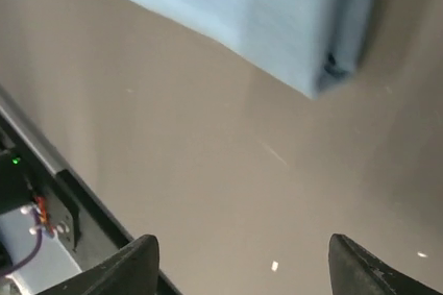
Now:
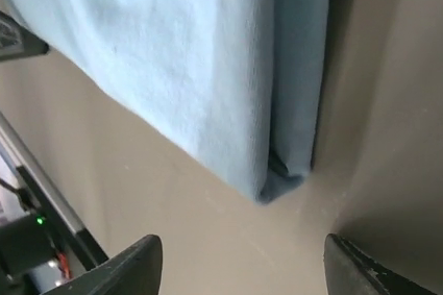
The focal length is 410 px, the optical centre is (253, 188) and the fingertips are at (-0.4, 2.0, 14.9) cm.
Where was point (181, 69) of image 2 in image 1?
out of view
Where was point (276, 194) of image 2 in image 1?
[324, 86]
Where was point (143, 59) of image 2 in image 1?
out of view
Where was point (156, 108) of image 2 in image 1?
out of view
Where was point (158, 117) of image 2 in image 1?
[201, 8]
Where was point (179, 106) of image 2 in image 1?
out of view
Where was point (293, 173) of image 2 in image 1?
[340, 68]
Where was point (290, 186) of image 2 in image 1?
[336, 81]
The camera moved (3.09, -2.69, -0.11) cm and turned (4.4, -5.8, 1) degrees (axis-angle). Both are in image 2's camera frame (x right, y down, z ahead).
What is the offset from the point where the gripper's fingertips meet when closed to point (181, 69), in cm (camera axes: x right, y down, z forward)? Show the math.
Match in image 1: out of view, so can't triangulate
Depth by eye ≈ 13.9 cm
Right of the camera = (x − centre x) × depth ÷ focal length = (181 − 253) × 13.9 ÷ 410 = -2.4 cm
Down from the camera = (y − centre y) × depth ÷ focal length = (69 − 188) × 13.9 ÷ 410 = -4.0 cm
Offset = (right, down, depth) − fingertips = (-2.4, -4.0, 13.9) − (-0.4, 2.0, 14.9) = (-2.0, -6.0, -1.0) cm
If I closed now, would that point be between the fingertips? no
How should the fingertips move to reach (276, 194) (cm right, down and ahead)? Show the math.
Match in image 1: (324, 86)
Lens distortion: small
Without the rotation = (324, 86) rotated by (-4.4, 5.8, -1) degrees = (365, 115)
Parallax in x = 365 − 276 = 89 px
Pixels from centre = 365 − 253 = 112 px
Depth = (focal length × move right − pixels from centre × move ahead) ÷ parallax = (410 × 3.09 − 112 × (-0.11)) ÷ 89 = (1266.9 − (-12.32)) ÷ 89 = 1279.22 ÷ 89 = 14.4 cm
Right of the camera = (x − centre x) × depth ÷ focal length = (276 − 253) × 14.4 ÷ 410 = 0.8 cm
Down from the camera = (y − centre y) × depth ÷ focal length = (194 − 188) × 14.4 ÷ 410 = 0.2 cm
Offset = (right, down, depth) − fingertips = (0.8, 0.2, 14.4) − (-0.4, 2.0, 14.9) = (1.2, -1.8, -0.5) cm
If I closed now, would that point be between the fingertips? maybe
